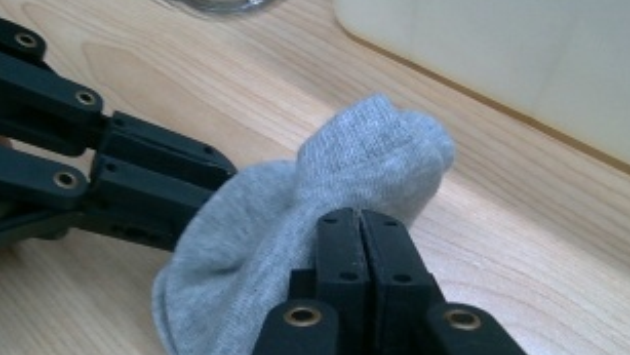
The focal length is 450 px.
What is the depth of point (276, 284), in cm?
8.3
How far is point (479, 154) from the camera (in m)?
0.171
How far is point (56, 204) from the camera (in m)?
0.103
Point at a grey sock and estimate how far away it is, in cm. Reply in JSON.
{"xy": [372, 163], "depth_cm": 9.2}
